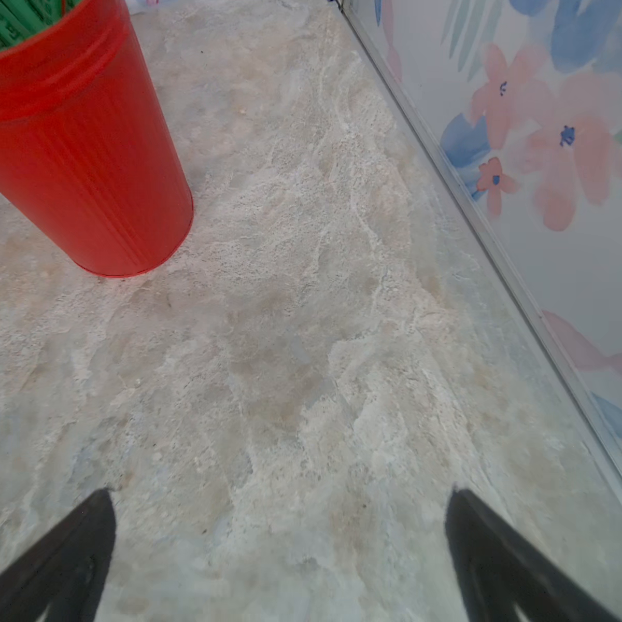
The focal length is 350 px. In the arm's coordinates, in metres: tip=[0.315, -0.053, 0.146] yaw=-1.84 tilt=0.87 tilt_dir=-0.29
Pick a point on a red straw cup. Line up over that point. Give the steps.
Red straw cup: at (49, 113)
Where the gripper would land: (286, 488)
Offset right in the image ≈ -0.101 m
Offset up in the image ≈ 0.136 m
Image right, in the arm's axes = (cos(yaw), sin(yaw)) = (cos(-1.84), sin(-1.84)) = (-0.266, -0.964)
Image up, in the arm's axes = (-sin(yaw), cos(yaw)) = (0.964, -0.266)
Move = offset right * image right + offset up * image up = -0.101 * (-0.266, -0.964) + 0.136 * (0.964, -0.266) = (0.158, 0.061) m
Target = tip + move = (0.315, -0.053) + (0.158, 0.061) = (0.473, 0.008) m
Distance to move = sqrt(0.158^2 + 0.061^2) = 0.169 m
Already lined up (within 0.02 m)? 0.169 >= 0.02, so no
